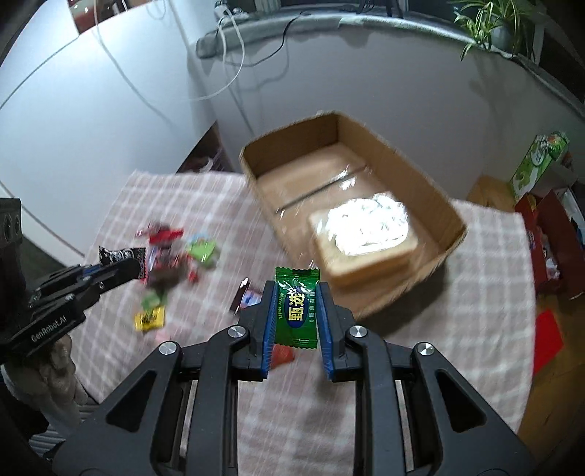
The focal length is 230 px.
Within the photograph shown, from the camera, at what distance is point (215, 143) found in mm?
808

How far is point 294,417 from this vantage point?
0.554 ft

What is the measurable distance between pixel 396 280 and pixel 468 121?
0.577 meters

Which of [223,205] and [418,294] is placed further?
[223,205]

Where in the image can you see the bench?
(486,293)

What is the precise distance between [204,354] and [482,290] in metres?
0.296

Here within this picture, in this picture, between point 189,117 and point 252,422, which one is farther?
point 189,117

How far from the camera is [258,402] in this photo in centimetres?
18.2

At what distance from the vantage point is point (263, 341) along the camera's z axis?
3.02 inches

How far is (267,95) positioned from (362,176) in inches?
18.84

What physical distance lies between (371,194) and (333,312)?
0.756ft

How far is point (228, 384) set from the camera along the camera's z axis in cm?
5.3

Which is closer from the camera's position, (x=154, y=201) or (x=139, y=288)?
(x=139, y=288)

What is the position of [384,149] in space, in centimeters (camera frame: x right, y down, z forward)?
(11.7, -10.6, 26.3)

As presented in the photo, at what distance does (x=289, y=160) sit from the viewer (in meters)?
0.342

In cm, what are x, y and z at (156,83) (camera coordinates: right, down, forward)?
(-37.0, -39.6, 42.5)

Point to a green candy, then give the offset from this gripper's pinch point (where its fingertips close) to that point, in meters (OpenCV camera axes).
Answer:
[297,308], offset (0.001, 0.004, -0.016)

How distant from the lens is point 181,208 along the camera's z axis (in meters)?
0.335

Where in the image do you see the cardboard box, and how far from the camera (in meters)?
[445,205], 0.202 meters

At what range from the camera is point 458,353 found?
17.0 centimetres
